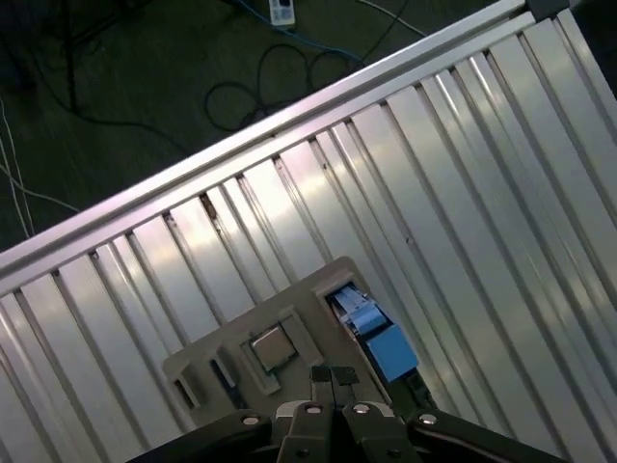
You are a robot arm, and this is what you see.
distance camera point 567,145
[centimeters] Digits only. 38.4
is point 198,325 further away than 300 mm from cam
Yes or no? yes
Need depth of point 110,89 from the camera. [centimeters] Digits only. 119.3
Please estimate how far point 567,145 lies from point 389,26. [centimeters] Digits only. 103.2
